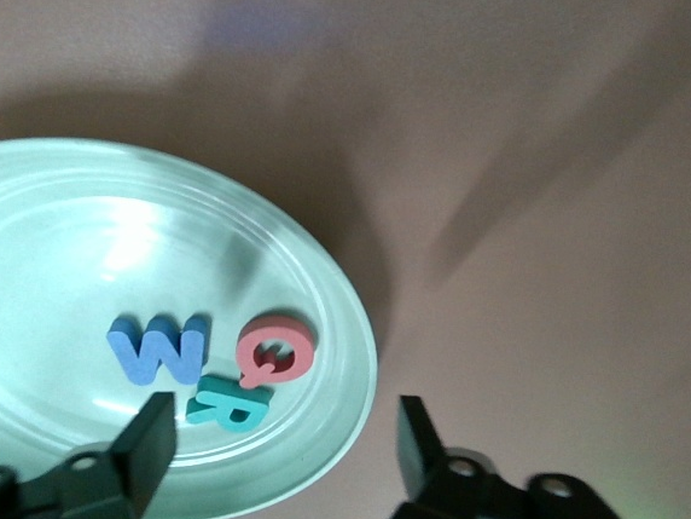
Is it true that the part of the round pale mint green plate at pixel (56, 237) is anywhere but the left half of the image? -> no
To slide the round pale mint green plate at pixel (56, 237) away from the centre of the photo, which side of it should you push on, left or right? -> right
